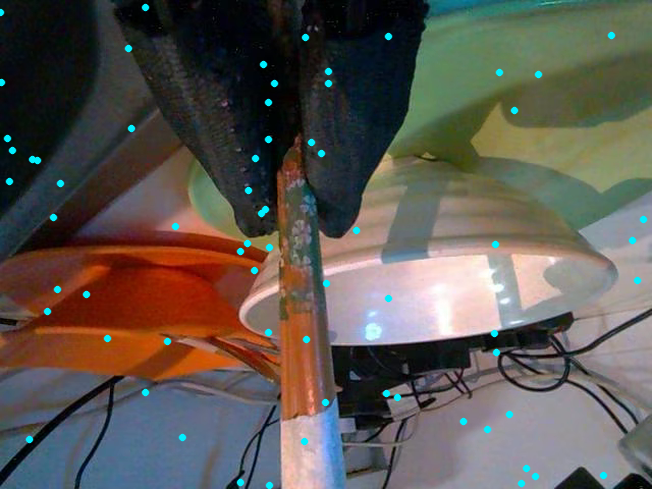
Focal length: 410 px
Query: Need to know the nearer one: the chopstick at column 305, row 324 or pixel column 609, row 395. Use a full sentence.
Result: Comparing the chopstick at column 305, row 324 with pixel column 609, row 395, the nearer to the camera is the chopstick at column 305, row 324.
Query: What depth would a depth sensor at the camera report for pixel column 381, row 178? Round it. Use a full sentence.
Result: The camera sees pixel column 381, row 178 at a depth of 17 cm.
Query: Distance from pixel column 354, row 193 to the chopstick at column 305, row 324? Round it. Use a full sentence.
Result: In the real scene, the chopstick at column 305, row 324 and pixel column 354, row 193 are separated by 3 cm, point to point.
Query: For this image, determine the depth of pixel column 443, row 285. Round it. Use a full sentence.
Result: In camera coordinates, pixel column 443, row 285 has a depth of 26 cm.
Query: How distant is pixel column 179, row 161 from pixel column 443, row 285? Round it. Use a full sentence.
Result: distance from pixel column 443, row 285 to pixel column 179, row 161 is roughly 17 cm
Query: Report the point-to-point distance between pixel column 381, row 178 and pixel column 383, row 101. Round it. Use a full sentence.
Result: Between pixel column 381, row 178 and pixel column 383, row 101, the distance is 10 cm.
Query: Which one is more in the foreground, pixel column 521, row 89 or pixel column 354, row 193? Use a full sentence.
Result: Depth-wise, of pixel column 521, row 89 and pixel column 354, row 193, the nearer is pixel column 354, row 193.
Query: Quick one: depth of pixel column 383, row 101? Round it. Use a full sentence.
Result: From where the picture was taken, pixel column 383, row 101 is about 6 cm away.
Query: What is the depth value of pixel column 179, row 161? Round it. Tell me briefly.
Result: Pixel column 179, row 161 is at a depth of 20 cm.
